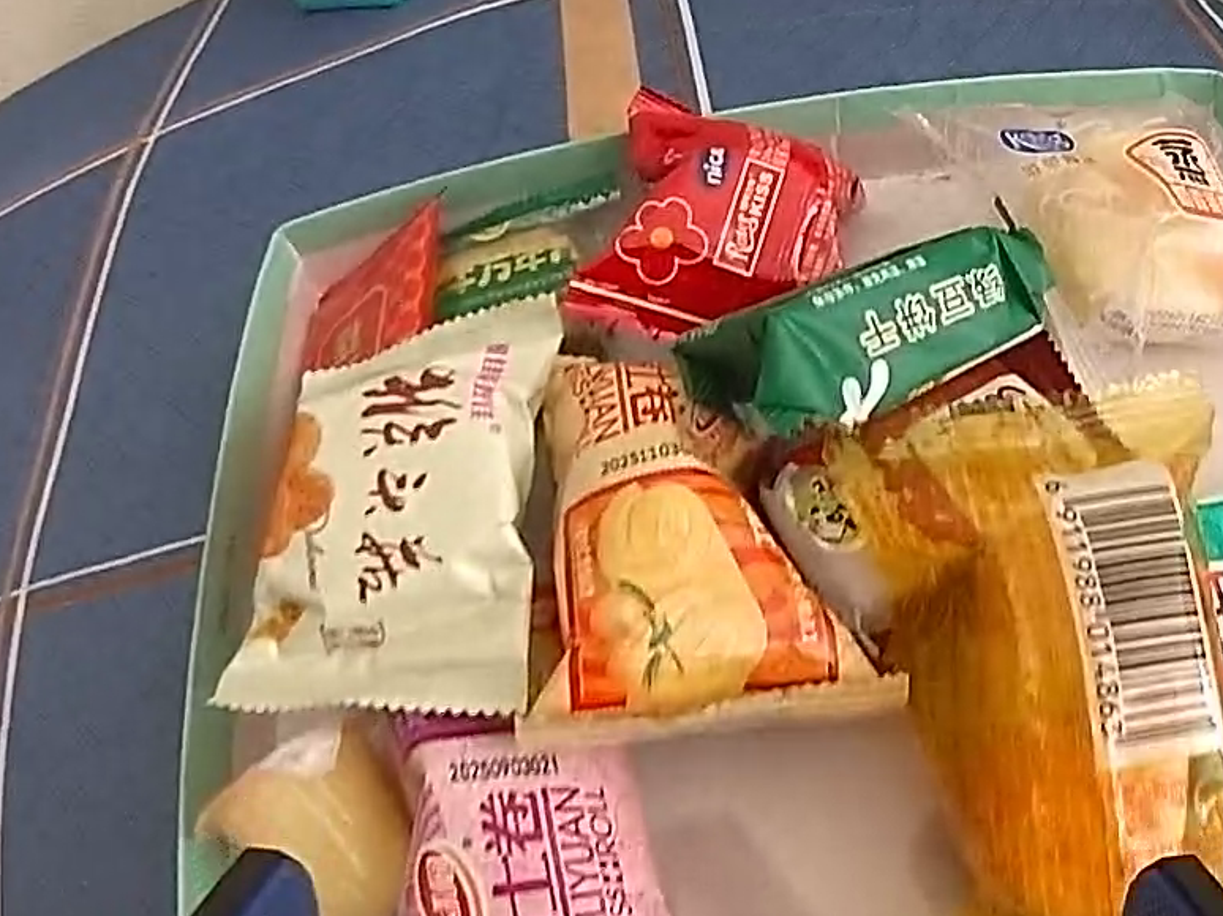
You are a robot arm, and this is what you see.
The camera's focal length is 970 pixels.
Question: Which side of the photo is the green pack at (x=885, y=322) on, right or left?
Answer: right

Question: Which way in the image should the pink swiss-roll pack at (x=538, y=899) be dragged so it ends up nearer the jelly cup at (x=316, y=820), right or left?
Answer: left

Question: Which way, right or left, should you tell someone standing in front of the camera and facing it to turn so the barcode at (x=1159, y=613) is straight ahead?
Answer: left

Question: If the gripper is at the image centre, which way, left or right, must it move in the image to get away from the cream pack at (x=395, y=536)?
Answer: right

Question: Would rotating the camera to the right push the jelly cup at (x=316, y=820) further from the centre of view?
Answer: yes

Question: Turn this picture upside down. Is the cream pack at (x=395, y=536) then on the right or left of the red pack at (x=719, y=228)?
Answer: right

